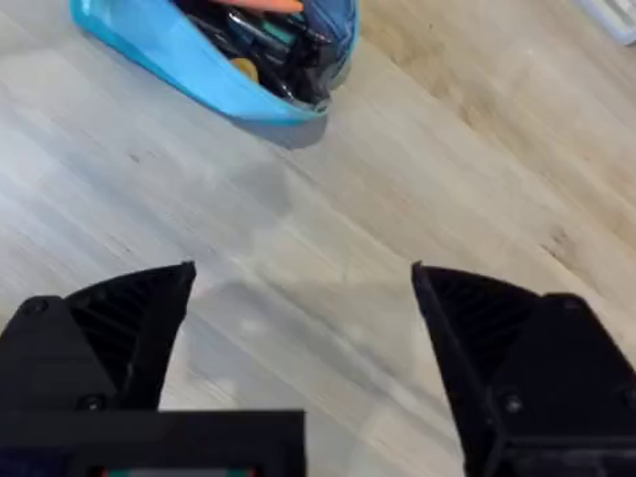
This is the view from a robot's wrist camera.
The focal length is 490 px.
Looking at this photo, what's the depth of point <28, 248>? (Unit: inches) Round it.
Depth: 15 in.
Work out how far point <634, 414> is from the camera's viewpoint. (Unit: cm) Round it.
It's 11 cm away.
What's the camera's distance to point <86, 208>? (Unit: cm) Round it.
Around 39 cm.
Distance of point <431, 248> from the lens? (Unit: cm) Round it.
Its depth is about 44 cm.
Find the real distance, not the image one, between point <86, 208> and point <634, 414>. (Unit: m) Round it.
It's about 0.39 m.
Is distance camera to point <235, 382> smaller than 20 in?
yes
